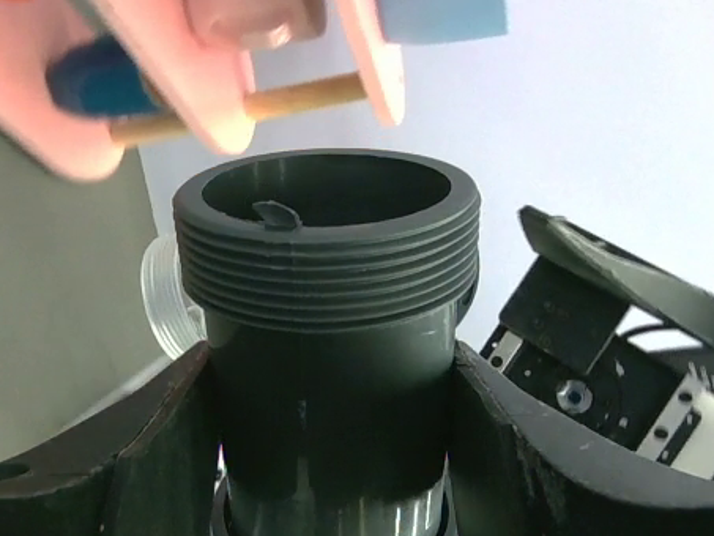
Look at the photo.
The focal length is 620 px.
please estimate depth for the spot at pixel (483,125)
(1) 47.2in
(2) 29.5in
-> 2
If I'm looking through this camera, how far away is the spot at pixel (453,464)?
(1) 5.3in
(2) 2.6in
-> 1
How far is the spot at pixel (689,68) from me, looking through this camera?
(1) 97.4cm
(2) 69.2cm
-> 2
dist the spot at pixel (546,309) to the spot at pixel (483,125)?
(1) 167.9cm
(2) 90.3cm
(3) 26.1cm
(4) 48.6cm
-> 4
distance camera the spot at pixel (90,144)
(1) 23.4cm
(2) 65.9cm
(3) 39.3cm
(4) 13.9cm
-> 2
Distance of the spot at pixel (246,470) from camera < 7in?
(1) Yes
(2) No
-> 1
